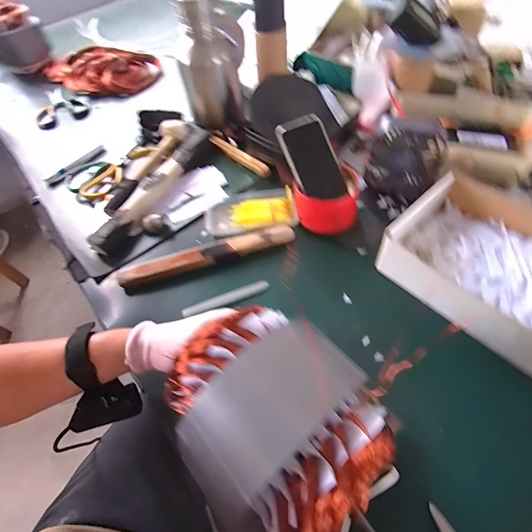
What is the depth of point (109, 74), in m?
0.891
